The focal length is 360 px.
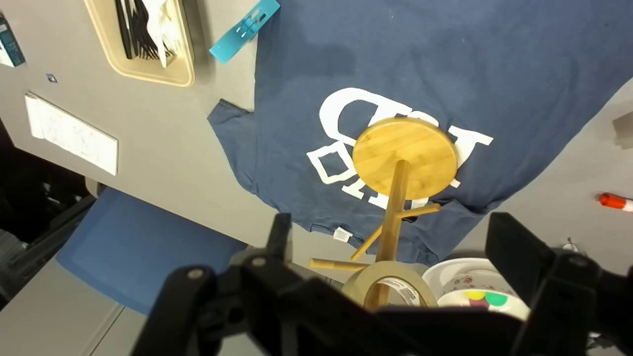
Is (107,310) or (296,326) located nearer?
(296,326)

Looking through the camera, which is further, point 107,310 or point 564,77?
point 107,310

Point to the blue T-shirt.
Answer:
[464, 65]

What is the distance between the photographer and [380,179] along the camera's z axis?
620 millimetres

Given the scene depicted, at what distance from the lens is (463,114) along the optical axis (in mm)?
507

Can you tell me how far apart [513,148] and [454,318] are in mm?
501

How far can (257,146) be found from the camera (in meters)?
0.667

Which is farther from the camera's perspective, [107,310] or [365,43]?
[107,310]

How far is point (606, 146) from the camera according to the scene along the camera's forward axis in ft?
1.580

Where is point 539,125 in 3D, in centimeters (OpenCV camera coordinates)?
(29.8, -7.1, 48.7)

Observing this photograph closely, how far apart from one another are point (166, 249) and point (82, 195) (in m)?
1.583

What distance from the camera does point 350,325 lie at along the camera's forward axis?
8.2 cm

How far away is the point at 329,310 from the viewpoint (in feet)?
0.284

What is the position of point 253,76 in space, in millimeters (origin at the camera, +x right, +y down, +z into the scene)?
(-101, -161, 572)

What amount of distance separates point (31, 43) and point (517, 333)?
863 millimetres

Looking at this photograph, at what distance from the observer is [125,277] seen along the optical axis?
1054mm

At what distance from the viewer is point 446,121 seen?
1.706 feet

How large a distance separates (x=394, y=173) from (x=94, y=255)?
3.021 ft
